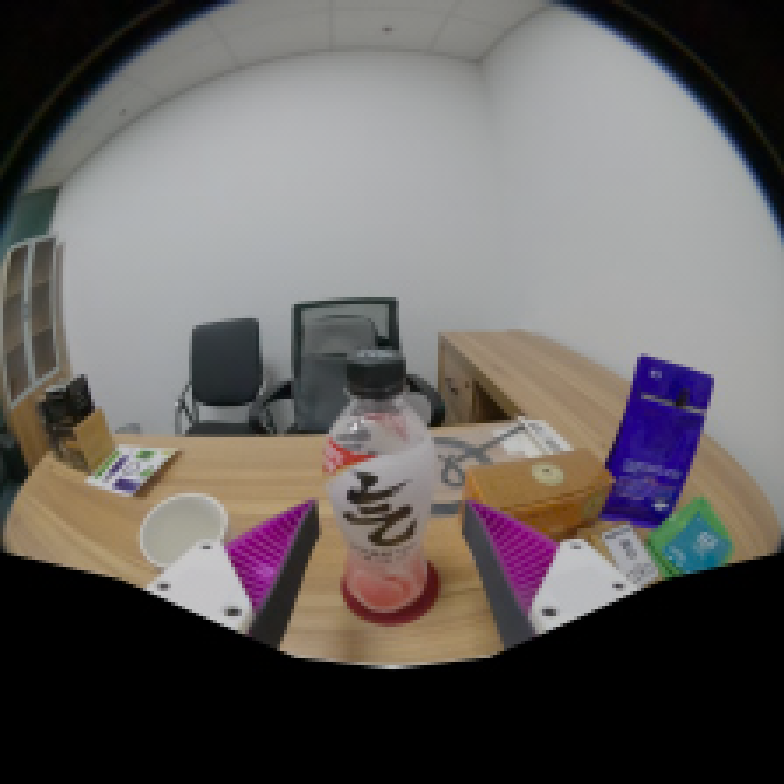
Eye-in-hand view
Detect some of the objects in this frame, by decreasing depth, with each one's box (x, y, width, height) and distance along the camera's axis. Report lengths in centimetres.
1. black office chair: [175, 318, 91, 120], 121.7 cm
2. black office chair: [259, 298, 185, 136], 103.6 cm
3. brown cardboard box: [462, 448, 154, 94], 23.3 cm
4. white bowl: [140, 494, 88, 73], 21.0 cm
5. red round coaster: [340, 560, 101, 66], 21.0 cm
6. plastic bottle: [322, 350, 116, 273], 14.7 cm

